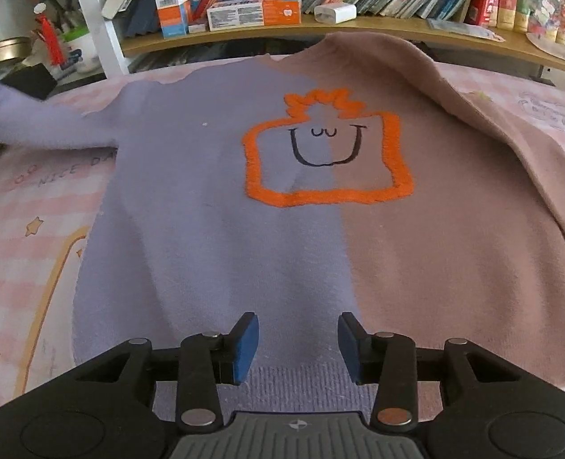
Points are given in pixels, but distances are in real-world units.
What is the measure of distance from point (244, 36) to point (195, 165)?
29.9cm

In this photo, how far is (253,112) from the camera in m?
0.332

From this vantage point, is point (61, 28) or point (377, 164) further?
point (61, 28)

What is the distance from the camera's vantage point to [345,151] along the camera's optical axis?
0.276 m

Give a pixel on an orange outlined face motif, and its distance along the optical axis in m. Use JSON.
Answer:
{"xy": [329, 153], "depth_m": 0.277}

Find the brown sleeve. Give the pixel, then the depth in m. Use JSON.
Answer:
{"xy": [544, 166], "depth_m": 0.245}

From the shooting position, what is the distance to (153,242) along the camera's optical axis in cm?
23.3

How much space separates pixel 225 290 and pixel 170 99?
27.3 centimetres

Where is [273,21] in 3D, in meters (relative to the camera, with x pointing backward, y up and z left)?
(-0.437, 0.315, 0.016)

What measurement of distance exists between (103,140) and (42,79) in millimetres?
410

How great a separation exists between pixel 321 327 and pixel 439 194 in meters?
0.140

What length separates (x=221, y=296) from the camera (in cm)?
20.2

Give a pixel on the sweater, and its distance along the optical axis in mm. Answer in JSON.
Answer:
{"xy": [226, 220], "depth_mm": 241}

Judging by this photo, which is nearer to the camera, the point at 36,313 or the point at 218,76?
the point at 36,313

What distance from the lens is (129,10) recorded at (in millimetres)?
436

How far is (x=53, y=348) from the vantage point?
0.636 feet

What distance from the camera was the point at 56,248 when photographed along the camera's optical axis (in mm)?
255

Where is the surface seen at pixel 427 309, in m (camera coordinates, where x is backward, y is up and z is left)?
(-0.182, -0.048, -0.086)

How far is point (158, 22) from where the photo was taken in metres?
0.489

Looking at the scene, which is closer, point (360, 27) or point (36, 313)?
point (36, 313)
